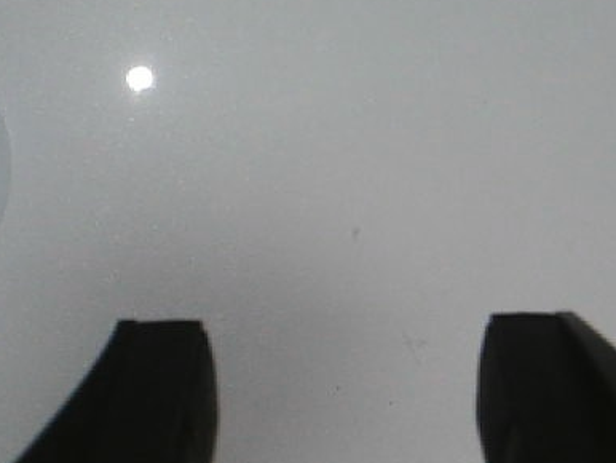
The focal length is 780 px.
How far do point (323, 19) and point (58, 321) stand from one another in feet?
0.700

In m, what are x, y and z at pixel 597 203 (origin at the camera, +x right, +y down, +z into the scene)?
(0.150, -0.014, 0.403)

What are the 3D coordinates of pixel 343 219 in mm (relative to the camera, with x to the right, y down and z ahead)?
(18, -6, 399)

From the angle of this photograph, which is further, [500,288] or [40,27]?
[40,27]

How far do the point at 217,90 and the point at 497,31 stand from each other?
0.162m

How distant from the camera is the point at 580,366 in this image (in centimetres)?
10.0

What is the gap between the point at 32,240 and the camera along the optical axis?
15.54 inches

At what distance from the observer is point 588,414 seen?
0.093 meters

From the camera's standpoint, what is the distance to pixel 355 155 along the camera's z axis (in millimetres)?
411

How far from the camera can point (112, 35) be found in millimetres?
434

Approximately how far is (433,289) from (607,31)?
0.615ft

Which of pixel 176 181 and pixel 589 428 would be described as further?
pixel 176 181

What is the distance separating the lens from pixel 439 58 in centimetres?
43.1

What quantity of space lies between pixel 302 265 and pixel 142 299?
0.256 ft

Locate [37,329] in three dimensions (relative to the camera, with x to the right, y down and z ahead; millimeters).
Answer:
(-126, 45, 380)

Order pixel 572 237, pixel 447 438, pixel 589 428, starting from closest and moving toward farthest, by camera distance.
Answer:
pixel 589 428
pixel 447 438
pixel 572 237

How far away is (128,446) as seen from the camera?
0.286ft

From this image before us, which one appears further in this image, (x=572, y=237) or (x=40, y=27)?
(x=40, y=27)

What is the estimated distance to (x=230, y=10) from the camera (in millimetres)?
441

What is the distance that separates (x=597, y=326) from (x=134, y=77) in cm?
27.1

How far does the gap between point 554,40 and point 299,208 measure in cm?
17.7

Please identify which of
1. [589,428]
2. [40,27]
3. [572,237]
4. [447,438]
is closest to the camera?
[589,428]

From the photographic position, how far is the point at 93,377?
98mm
